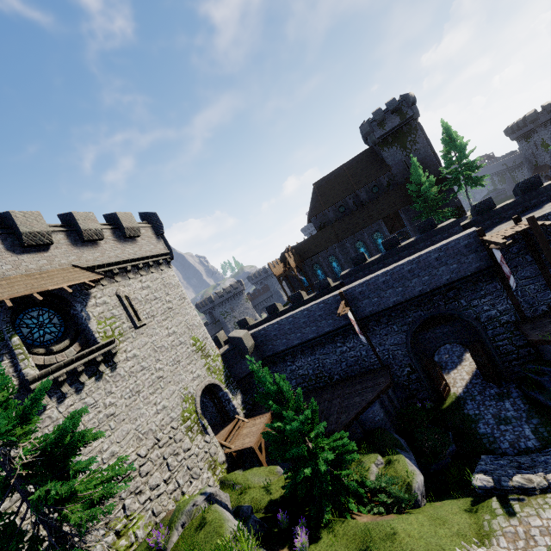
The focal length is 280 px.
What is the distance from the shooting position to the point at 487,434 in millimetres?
16250

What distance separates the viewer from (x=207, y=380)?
19.9 m

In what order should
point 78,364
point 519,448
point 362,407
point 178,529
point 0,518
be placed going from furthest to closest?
point 362,407 → point 519,448 → point 78,364 → point 178,529 → point 0,518

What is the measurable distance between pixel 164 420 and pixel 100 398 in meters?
3.93

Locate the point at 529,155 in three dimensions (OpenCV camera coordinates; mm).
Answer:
(56532, -26688, 61219)

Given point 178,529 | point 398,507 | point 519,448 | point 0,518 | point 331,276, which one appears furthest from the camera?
point 331,276

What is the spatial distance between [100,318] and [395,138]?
45.9 metres

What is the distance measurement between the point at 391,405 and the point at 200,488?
1371 centimetres

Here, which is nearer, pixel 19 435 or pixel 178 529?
pixel 19 435

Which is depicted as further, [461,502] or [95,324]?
[95,324]

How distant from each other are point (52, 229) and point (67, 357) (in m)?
7.02

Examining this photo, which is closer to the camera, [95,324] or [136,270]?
[95,324]

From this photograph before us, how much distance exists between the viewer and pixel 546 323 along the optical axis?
1706 centimetres

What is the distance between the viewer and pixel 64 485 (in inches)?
279

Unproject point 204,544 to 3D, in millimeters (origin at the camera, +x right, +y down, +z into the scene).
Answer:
(-2383, 9026, 9242)

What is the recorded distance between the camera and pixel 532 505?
33.6 feet

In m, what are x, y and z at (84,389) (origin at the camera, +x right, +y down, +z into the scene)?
(-9.26, 5.54, 13.38)

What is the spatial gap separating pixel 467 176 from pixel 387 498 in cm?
3999

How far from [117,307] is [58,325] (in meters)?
2.99

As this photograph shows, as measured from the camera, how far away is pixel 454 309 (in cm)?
1975

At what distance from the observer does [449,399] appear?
20.9m

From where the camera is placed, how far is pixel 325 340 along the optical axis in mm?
23391

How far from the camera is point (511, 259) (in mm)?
18031
